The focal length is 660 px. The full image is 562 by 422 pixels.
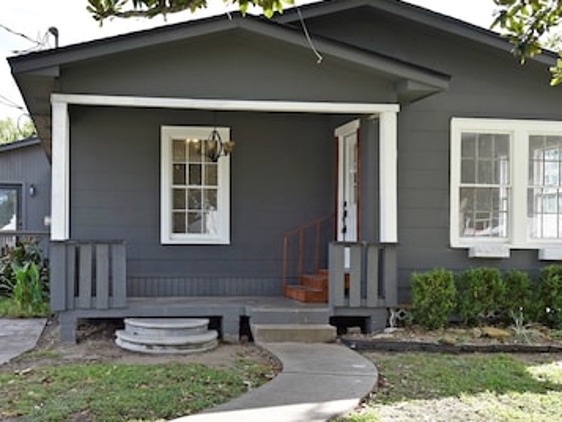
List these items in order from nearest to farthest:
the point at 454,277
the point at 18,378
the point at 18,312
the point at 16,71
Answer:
the point at 18,378 < the point at 16,71 < the point at 454,277 < the point at 18,312

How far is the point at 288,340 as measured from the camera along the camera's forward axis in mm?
7194

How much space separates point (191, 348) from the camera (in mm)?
6907

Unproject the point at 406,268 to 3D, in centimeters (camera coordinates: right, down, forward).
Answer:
(154, 70, 817)

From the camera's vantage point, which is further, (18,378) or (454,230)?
(454,230)

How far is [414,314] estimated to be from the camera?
7.72 m

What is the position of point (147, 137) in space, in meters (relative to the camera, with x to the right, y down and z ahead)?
(-1.77, -0.96, 8.64)

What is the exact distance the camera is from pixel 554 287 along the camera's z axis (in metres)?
7.98

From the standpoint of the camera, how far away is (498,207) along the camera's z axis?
27.9 ft

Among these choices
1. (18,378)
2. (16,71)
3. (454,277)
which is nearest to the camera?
(18,378)

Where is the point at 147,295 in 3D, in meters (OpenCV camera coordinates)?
(-1.76, 1.10, 8.61)

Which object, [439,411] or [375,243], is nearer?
[439,411]

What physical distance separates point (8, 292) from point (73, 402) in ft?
26.5

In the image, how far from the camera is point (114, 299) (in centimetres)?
724

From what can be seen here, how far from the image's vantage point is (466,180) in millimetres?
8446

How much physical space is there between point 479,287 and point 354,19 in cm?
386

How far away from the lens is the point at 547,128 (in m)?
8.55

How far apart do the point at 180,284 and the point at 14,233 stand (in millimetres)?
6273

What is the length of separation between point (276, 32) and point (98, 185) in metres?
3.08

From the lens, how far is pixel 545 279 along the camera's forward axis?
26.4 ft

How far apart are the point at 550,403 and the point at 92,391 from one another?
11.3 ft

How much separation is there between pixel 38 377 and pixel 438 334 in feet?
13.9

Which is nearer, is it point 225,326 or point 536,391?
point 536,391
